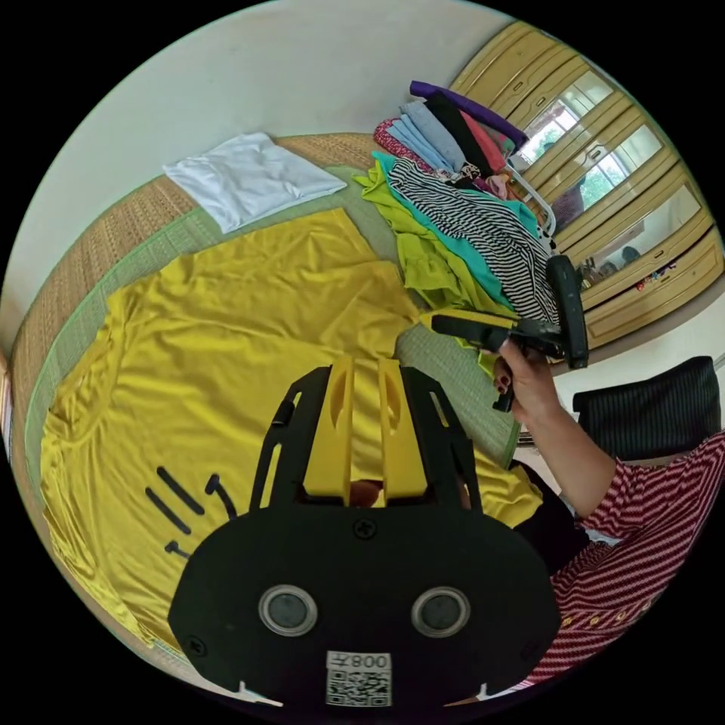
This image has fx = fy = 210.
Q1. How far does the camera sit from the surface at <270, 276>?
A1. The surface at <270, 276> is at a depth of 27.4 cm.

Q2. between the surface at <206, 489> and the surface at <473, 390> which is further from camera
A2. Out of the surface at <206, 489> and the surface at <473, 390>, the one further from the camera is the surface at <473, 390>.

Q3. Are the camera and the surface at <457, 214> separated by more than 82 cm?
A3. No

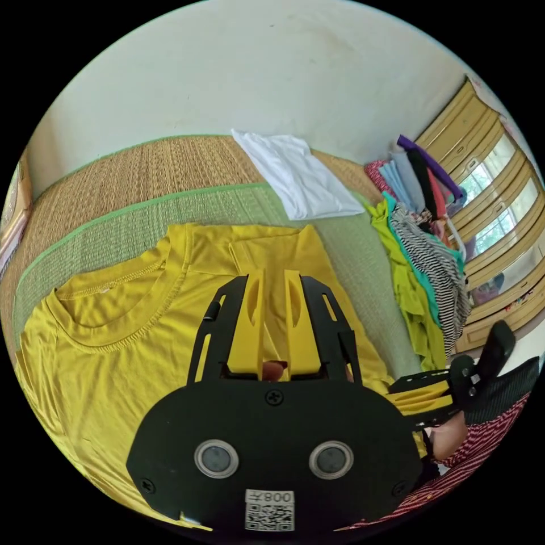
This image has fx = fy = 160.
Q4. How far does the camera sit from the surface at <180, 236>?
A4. The surface at <180, 236> is at a depth of 19.2 cm.

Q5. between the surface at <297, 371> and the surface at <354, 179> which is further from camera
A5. Out of the surface at <297, 371> and the surface at <354, 179>, the one further from the camera is the surface at <354, 179>.

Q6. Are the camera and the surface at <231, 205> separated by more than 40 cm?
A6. No

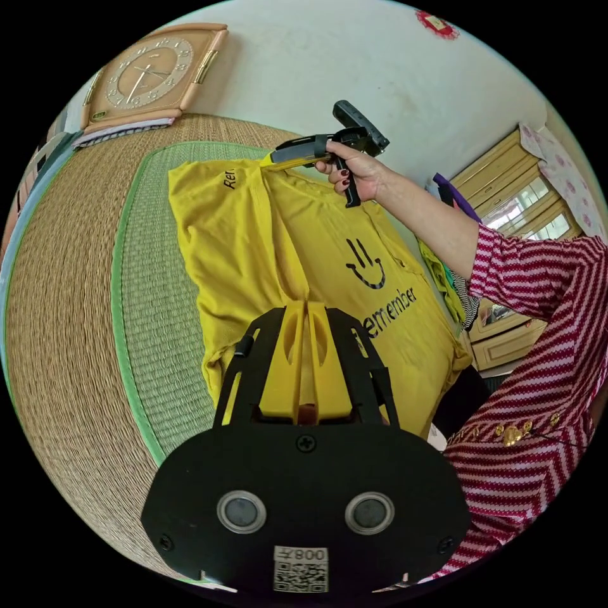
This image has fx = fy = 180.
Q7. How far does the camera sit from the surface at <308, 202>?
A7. The surface at <308, 202> is at a depth of 29.5 cm.

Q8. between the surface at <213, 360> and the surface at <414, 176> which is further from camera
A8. Out of the surface at <213, 360> and the surface at <414, 176>, the one further from the camera is the surface at <414, 176>.

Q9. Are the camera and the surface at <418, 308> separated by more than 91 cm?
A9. No

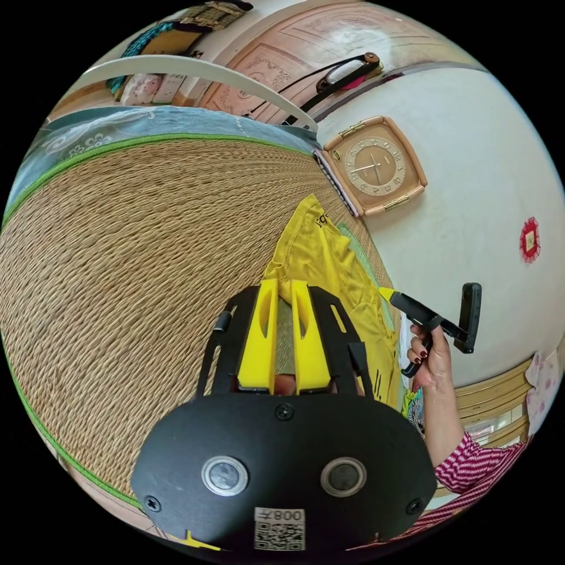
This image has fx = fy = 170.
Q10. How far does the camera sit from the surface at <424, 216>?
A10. The surface at <424, 216> is at a depth of 49.5 cm.

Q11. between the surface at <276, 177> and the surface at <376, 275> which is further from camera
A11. Out of the surface at <276, 177> and the surface at <376, 275>, the one further from the camera is the surface at <376, 275>.

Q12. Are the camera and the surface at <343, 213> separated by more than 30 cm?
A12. Yes

